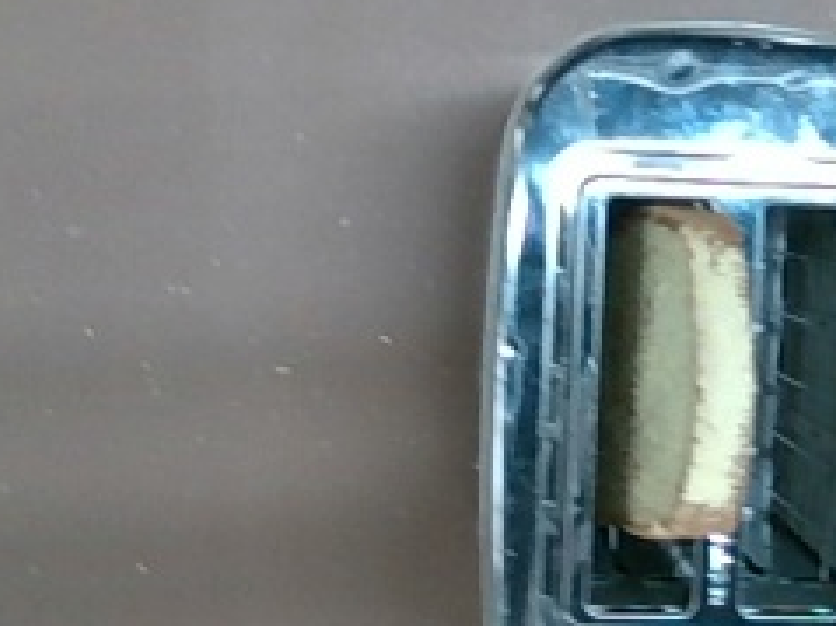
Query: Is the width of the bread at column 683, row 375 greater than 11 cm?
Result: No.
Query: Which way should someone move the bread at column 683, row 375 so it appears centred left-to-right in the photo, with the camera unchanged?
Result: Left.
